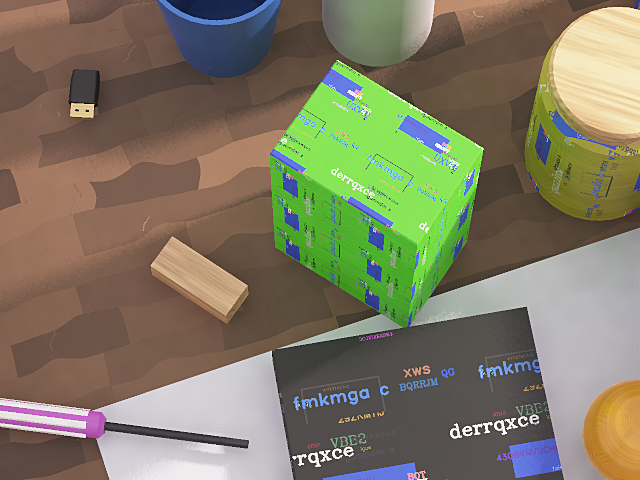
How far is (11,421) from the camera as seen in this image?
1.35 m

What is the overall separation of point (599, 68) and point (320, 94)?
0.516ft

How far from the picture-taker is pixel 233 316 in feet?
4.54

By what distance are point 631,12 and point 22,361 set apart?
1.334 ft

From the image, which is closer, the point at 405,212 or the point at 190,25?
the point at 405,212

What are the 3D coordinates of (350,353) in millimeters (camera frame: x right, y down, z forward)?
(18, 65, 1352)

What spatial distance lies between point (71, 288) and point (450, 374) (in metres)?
0.23

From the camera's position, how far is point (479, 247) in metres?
1.40

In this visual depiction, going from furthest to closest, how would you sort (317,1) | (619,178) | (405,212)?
(317,1) → (619,178) → (405,212)

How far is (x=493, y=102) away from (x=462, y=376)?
183 millimetres

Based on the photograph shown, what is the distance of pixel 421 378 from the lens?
134.7 centimetres

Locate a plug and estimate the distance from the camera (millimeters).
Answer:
(84,93), 1422 millimeters

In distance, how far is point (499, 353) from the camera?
4.436ft

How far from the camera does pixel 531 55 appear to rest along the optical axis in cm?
143.8

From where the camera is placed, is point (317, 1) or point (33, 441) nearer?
point (33, 441)

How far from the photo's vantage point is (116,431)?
1.35 m

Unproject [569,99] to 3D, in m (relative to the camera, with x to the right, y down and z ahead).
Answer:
(0.137, -0.077, 1.285)

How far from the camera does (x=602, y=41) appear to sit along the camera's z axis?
1296 millimetres
